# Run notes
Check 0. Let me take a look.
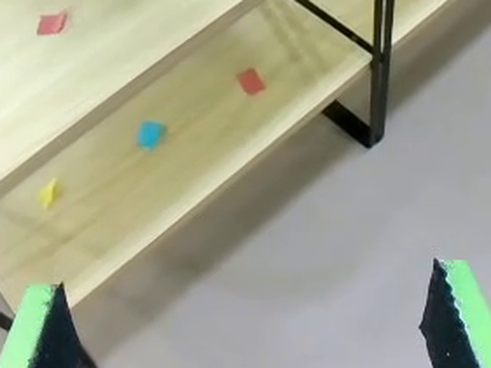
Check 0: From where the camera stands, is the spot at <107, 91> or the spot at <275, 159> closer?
The spot at <107, 91>
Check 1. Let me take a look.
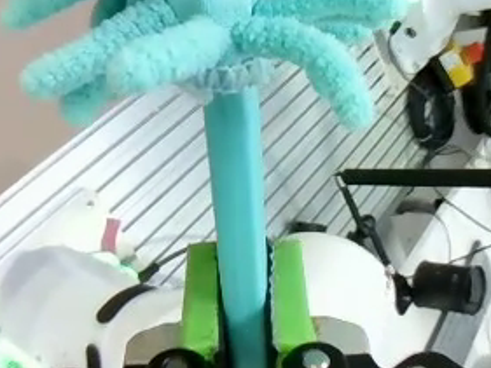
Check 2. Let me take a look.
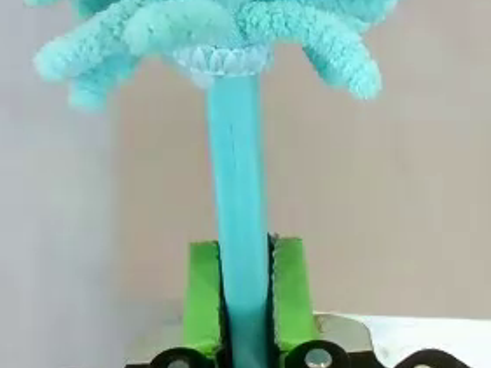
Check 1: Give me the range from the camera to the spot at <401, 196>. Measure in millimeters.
1148 mm
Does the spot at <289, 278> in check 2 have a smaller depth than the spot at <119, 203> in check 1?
Yes
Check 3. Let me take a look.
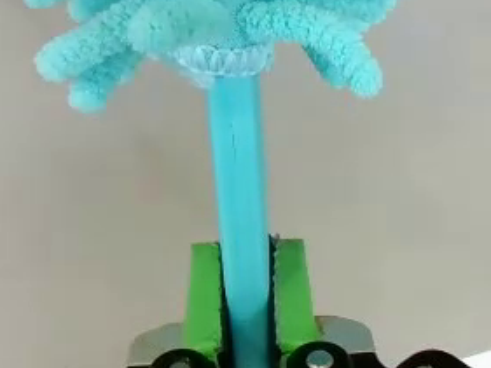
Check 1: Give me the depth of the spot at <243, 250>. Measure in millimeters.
127 mm
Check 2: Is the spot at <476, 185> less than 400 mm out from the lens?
No
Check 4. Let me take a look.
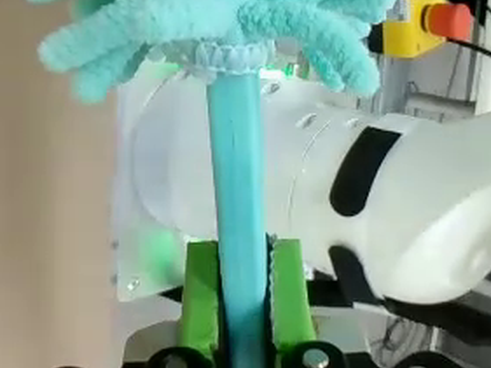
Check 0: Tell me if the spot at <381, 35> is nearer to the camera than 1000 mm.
Yes
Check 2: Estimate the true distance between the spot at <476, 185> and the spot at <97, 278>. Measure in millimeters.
1199 mm
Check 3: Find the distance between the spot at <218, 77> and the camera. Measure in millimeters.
109 mm
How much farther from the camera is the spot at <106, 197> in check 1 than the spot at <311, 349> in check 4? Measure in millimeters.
616 mm
